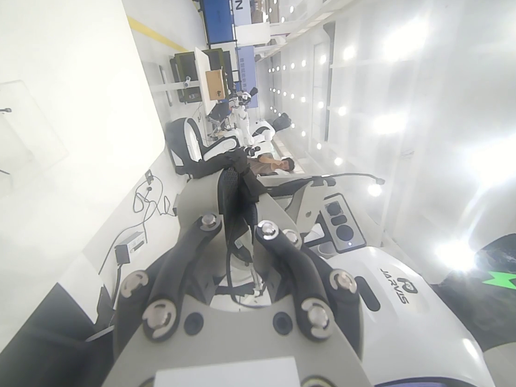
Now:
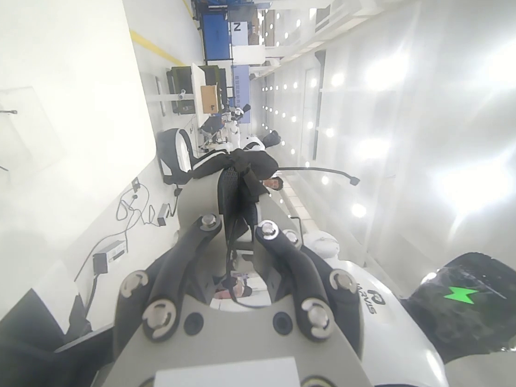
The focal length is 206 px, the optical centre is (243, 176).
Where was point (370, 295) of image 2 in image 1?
[400, 284]
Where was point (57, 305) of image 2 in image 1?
[83, 297]
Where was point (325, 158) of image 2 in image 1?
[338, 138]
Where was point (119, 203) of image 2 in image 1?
[135, 195]
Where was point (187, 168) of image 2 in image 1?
[198, 158]
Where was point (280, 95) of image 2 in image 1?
[287, 75]
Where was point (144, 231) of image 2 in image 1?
[161, 222]
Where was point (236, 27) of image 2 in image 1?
[238, 5]
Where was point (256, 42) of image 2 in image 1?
[260, 20]
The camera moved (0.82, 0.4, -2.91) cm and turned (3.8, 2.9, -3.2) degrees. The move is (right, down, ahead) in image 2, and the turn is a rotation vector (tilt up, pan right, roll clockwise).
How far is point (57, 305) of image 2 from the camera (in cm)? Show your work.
Match in image 1: (83, 297)
Lens distortion: small
With the camera's turn undone = (83, 297) rotated by (-3.8, -2.9, 3.2) degrees = (51, 312)
Parallax in y = 312 - 305 = 7 px, too small to triangulate
Depth by eye ~ 65.3 cm
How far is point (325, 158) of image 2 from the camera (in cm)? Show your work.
Match in image 1: (338, 138)
Lens distortion: small
With the camera's turn undone = (338, 138) rotated by (-3.8, -2.9, 3.2) degrees = (326, 158)
Parallax in x = 326 - 325 = 1 px, too small to triangulate
Depth by eye ~ 581.1 cm
